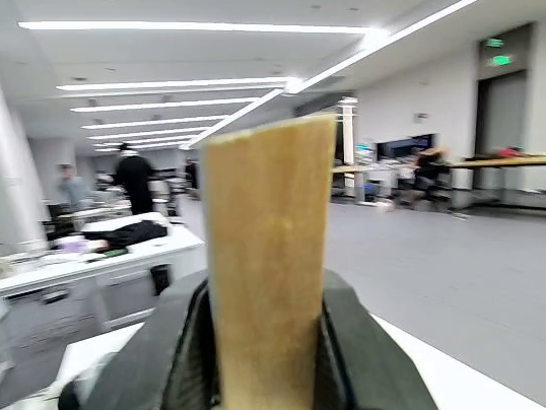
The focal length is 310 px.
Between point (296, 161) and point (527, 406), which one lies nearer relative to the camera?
point (296, 161)

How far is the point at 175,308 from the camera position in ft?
0.225

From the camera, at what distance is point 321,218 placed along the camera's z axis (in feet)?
0.202

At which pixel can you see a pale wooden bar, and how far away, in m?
(268, 225), 0.060 m

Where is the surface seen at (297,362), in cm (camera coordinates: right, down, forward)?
(0.6, 3.7, 6.8)

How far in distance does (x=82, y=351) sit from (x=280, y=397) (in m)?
0.777

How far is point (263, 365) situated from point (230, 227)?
3.4 cm

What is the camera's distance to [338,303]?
7.0 centimetres

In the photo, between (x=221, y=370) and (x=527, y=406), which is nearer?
(x=221, y=370)

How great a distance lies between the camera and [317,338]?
6.7 centimetres

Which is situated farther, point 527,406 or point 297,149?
point 527,406

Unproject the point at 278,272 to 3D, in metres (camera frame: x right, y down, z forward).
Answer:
(0.001, 0.014, 0.062)

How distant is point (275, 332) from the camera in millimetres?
66

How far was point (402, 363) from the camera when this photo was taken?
2.23 inches

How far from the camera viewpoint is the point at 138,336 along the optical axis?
0.062 m

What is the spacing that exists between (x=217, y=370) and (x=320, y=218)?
48 millimetres

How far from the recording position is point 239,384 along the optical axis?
0.230 feet
